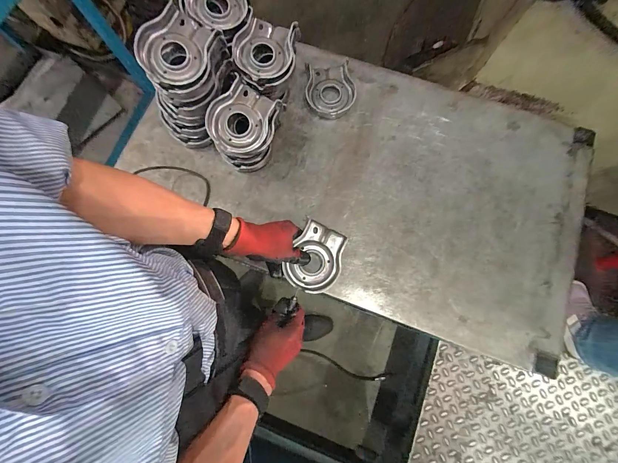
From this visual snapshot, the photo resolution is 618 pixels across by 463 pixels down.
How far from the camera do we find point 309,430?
1097 mm

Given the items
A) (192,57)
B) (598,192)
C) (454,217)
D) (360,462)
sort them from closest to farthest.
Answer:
(192,57) → (454,217) → (598,192) → (360,462)

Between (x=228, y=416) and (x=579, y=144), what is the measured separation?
804 millimetres

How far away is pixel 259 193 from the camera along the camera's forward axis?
543 millimetres

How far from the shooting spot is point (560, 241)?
20.21 inches

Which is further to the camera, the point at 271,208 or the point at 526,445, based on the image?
the point at 526,445

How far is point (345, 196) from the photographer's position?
1.771 ft

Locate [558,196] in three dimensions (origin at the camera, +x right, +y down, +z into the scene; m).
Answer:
(0.488, -0.068, 0.535)

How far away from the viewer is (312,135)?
57.3cm

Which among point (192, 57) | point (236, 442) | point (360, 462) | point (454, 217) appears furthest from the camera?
point (360, 462)

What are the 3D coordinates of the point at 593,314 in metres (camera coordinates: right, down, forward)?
(0.861, 0.253, 0.828)

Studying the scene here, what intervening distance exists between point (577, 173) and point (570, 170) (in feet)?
0.047

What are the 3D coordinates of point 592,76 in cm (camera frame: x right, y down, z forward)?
(54.7, -30.0, 52.8)

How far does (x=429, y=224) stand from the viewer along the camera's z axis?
526mm

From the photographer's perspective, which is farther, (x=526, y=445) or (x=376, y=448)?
(x=376, y=448)

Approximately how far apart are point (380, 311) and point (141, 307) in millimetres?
368

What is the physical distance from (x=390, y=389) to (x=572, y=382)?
580 mm

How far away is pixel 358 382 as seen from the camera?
1132mm

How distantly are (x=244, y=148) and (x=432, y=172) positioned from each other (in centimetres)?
37.2

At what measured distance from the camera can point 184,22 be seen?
18.08 inches

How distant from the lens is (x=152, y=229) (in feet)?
1.012

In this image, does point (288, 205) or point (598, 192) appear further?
point (598, 192)

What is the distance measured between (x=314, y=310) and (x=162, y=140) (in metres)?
0.910
